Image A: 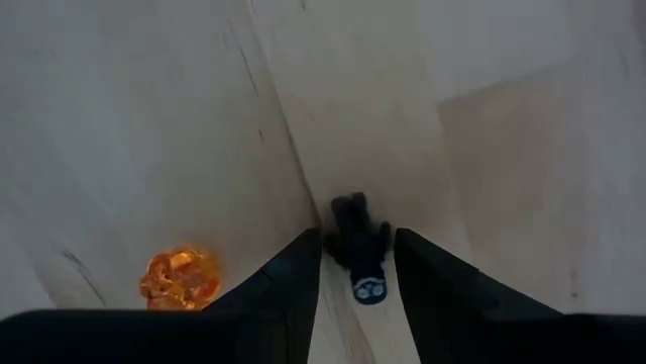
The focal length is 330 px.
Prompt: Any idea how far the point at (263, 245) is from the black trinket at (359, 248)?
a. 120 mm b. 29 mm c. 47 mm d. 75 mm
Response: b. 29 mm

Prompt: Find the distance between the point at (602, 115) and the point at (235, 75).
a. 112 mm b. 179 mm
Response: a. 112 mm

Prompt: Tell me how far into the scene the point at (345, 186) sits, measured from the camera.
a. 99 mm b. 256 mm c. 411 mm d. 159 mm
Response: a. 99 mm

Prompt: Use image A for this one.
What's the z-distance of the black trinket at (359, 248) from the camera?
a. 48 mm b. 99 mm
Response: b. 99 mm

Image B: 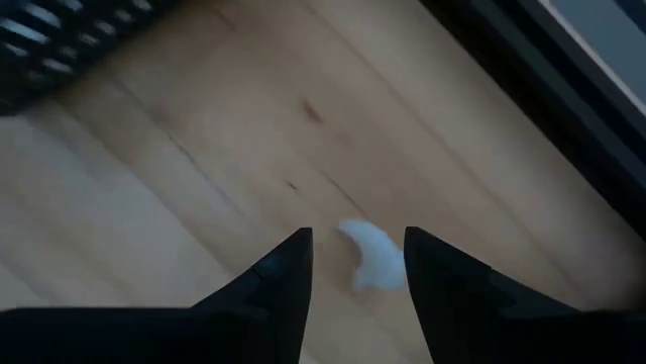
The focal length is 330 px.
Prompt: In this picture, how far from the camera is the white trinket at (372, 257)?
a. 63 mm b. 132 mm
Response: b. 132 mm

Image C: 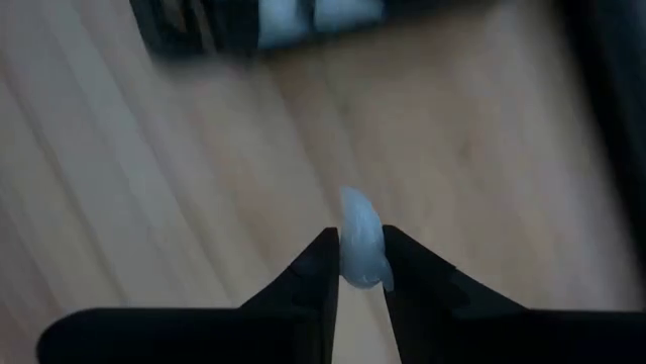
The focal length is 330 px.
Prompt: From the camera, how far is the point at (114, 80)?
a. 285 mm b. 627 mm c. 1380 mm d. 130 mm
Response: d. 130 mm

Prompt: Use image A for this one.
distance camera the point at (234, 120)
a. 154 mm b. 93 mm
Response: b. 93 mm

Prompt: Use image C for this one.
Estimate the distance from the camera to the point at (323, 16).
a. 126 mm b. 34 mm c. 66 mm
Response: a. 126 mm

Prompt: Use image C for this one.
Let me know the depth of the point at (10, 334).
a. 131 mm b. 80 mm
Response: a. 131 mm

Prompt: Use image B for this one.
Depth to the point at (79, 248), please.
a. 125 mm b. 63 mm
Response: a. 125 mm

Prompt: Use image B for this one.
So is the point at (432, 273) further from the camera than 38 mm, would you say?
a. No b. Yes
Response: b. Yes

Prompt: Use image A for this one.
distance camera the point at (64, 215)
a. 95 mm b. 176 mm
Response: a. 95 mm

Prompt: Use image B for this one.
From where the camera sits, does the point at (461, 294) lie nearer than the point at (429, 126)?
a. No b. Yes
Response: b. Yes

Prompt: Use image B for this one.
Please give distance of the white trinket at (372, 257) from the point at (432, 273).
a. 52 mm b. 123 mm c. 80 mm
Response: a. 52 mm

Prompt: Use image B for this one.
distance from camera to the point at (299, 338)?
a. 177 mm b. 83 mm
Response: b. 83 mm

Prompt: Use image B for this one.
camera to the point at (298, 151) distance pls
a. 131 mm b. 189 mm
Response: a. 131 mm

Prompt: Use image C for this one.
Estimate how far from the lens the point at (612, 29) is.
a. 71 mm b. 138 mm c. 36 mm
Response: b. 138 mm

